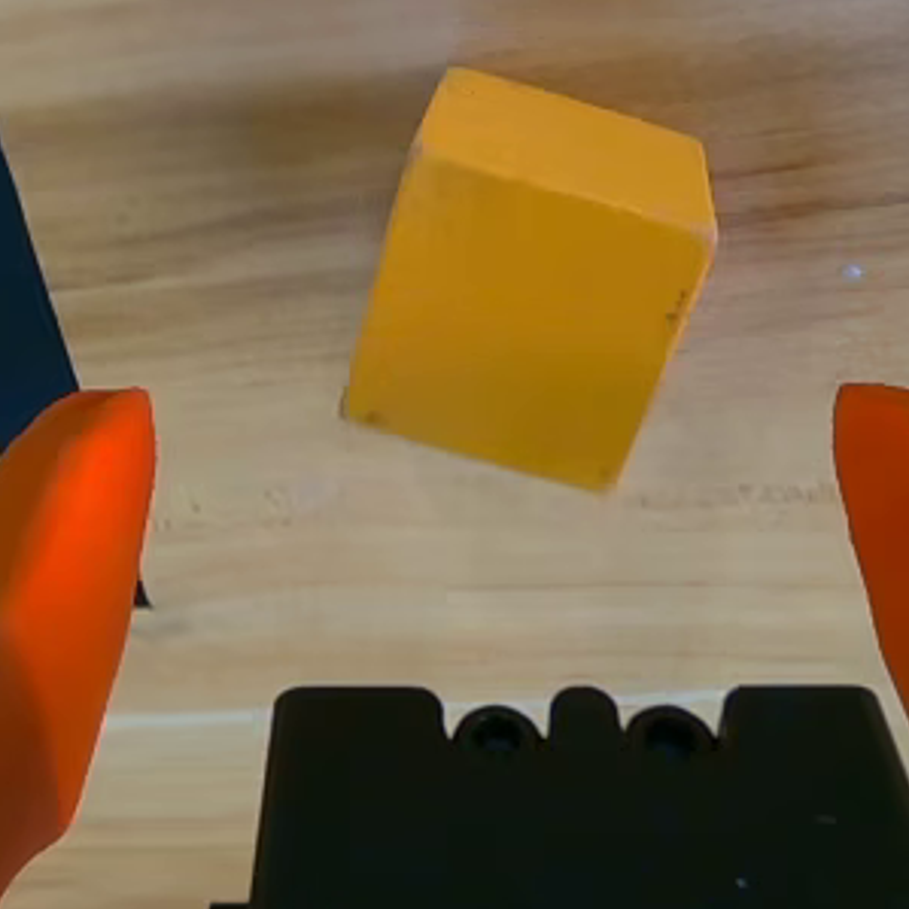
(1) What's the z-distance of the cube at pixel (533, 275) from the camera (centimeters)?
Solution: The cube at pixel (533, 275) sits about 14.6 centimeters away.
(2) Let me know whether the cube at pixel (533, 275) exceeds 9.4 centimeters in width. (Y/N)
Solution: N
